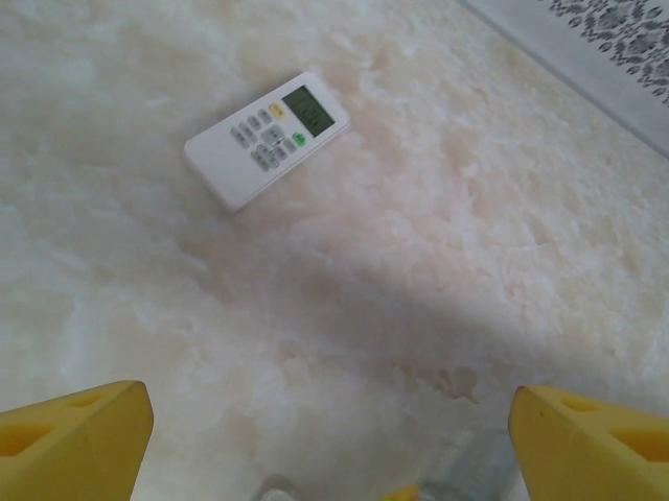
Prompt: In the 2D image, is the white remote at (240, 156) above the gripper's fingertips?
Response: yes

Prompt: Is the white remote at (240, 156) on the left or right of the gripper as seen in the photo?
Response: left

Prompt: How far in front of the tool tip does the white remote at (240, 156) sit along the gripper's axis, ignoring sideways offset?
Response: 20.9 centimeters

